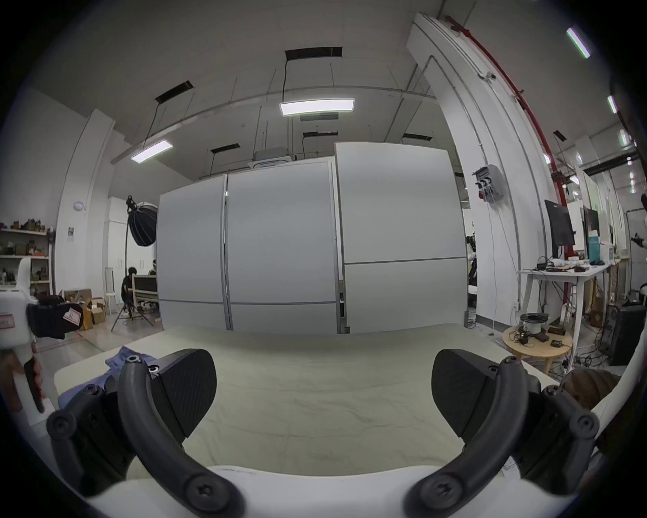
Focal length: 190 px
- lens-to-surface at column 433, row 128 distance: 5.13 m
- the surface at column 433, row 128–the surface at column 223, row 174 distance: 7.07 m
- 3D distance between the surface at column 363, row 263 and the surface at column 268, row 260: 0.78 m
- the surface at column 363, row 263 camera distance: 1.54 m
- straight-line distance the surface at column 379, row 108 to the surface at column 431, row 161: 4.88 m
- the surface at column 431, row 161 vs the surface at column 379, row 108 closest: The surface at column 431, row 161
- estimated depth of the surface at column 436, row 177: 1.54 m
- depth at the surface at column 268, row 260: 1.59 m
